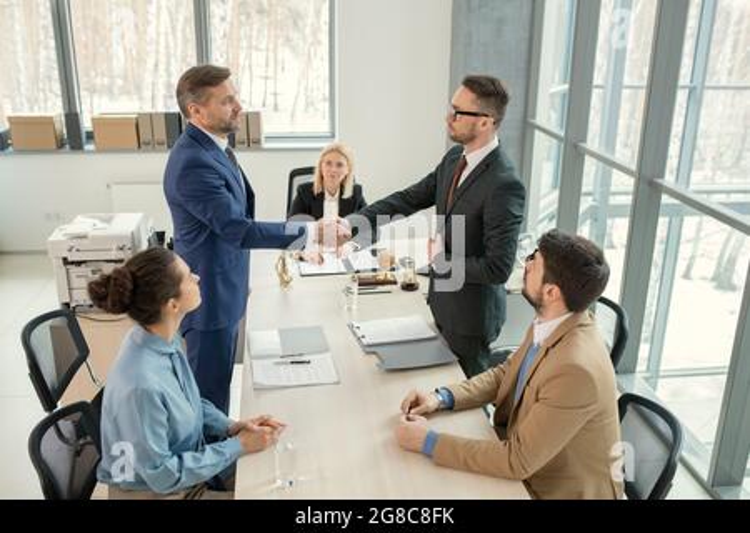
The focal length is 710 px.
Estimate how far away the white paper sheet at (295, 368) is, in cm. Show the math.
Endpoints: (251, 375), (336, 368)
Physical size ≈ 32.8 cm
Size in the image = √((336 − 251)² + (375 − 368)²) = 85 px
Distance from the camera = focal length × physical size ÷ size in the image = 710 × 32.8 ÷ 85 = 274.0 cm
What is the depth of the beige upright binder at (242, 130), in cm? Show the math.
Endpoints: (241, 111), (241, 148)
Physical size ≈ 33.0 cm
Size in the image = 148 − 111 = 37 px
Distance from the camera = focal length × physical size ÷ size in the image = 710 × 33.0 ÷ 37 = 633.2 cm
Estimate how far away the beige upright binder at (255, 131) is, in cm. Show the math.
Endpoints: (253, 110), (256, 148)
Physical size ≈ 34.0 cm
Size in the image = √((256 − 253)² + (148 − 110)²) = 38 px
Distance from the camera = focal length × physical size ÷ size in the image = 710 × 34.0 ÷ 38 = 635.3 cm
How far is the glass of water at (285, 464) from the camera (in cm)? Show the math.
Endpoints: (284, 433), (285, 489)
Physical size ≈ 17.2 cm
Size in the image = √((285 − 284)² + (489 − 433)²) = 56 px
Distance from the camera = focal length × physical size ÷ size in the image = 710 × 17.2 ÷ 56 = 218.1 cm
